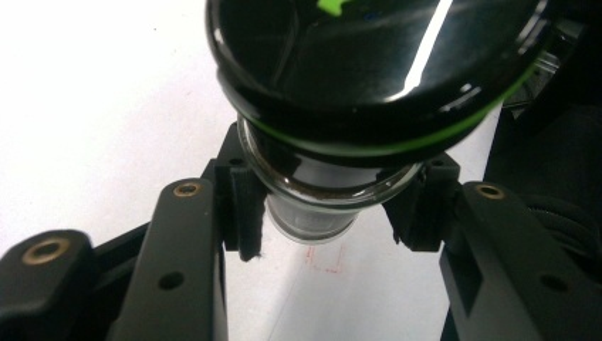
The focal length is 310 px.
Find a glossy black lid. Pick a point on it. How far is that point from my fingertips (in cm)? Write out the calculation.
Where the fingertips would meet: pixel (314, 157), depth ≈ 10.8 cm
Glossy black lid: pixel (364, 78), depth ≈ 5.3 cm
Forward = object depth - fingertip depth = 5.3 - 10.8 = -5.5 cm
Right of the fingertips ≈ 0.6 cm
Down from the fingertips ≈ -1.1 cm
Distance = √(forward² + right² + down²) = √((-5.5)² + 0.6² + (-1.1)²) = 5.6 cm
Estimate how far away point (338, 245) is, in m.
0.227
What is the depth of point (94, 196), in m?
0.221
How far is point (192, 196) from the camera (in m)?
0.077
